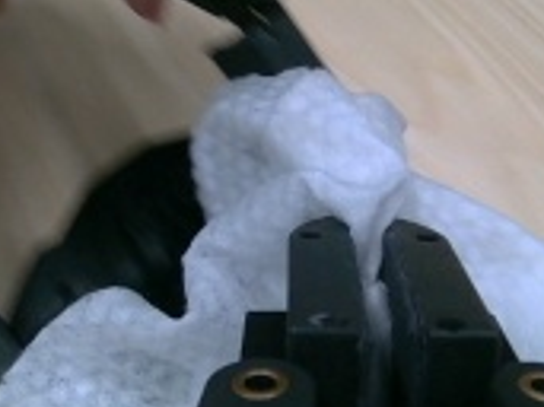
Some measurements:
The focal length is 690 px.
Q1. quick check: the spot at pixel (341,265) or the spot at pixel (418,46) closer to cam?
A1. The spot at pixel (341,265).

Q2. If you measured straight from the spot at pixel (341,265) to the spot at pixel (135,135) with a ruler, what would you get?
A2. About 0.117 m.

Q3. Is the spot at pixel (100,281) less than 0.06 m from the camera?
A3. No.

